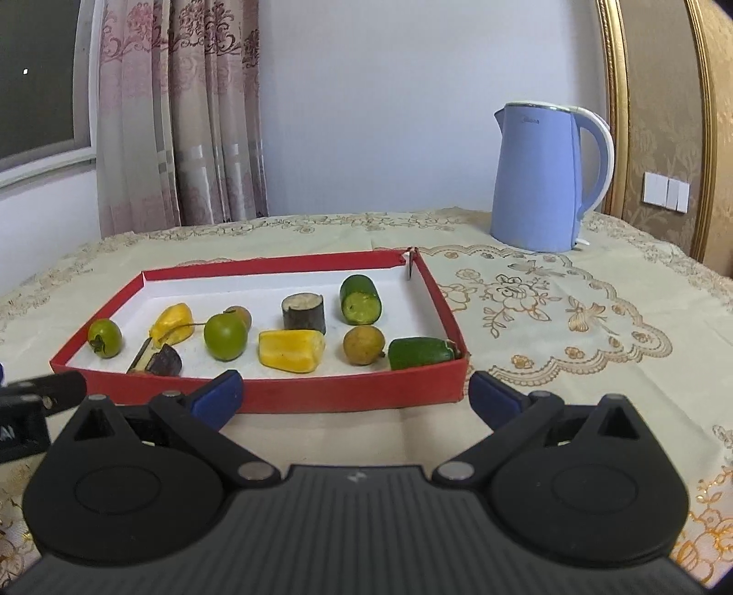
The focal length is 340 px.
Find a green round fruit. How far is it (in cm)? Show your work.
Position in the image: (225, 331)
Endpoints: (225, 312), (225, 361)
Size in pixels = 361 - 312 = 49 px
Real size: about 3.7 cm
Distance = focal length * real size / size in pixels = 340 * 3.7 / 49 = 25.7 cm
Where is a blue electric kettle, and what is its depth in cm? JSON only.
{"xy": [540, 205], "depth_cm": 45.0}
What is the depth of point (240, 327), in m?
0.25
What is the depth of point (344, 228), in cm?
56.2
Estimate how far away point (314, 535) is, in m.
0.04
